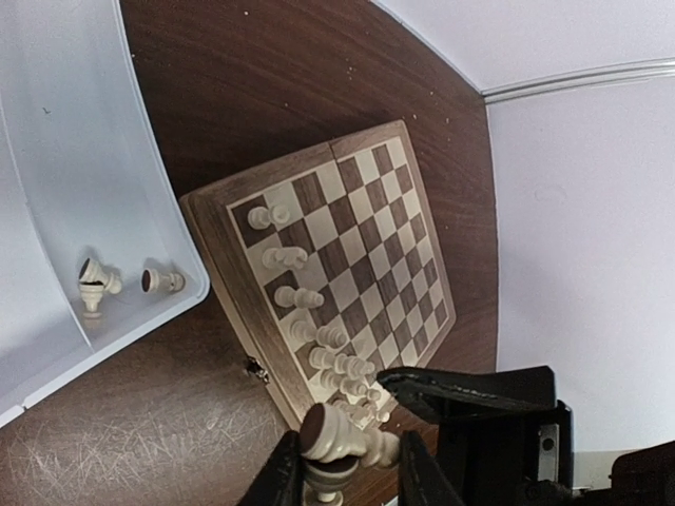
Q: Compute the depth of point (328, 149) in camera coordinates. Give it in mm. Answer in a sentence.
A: The depth of point (328, 149) is 307 millimetres.
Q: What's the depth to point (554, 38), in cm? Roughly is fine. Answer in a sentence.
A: Along the camera's viewing axis, point (554, 38) is 49 centimetres out.
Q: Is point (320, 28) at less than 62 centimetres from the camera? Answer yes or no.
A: Yes.
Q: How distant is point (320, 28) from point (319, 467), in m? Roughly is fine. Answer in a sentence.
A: The distance of point (319, 467) from point (320, 28) is about 0.40 metres.
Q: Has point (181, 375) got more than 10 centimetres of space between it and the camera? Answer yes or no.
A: Yes.
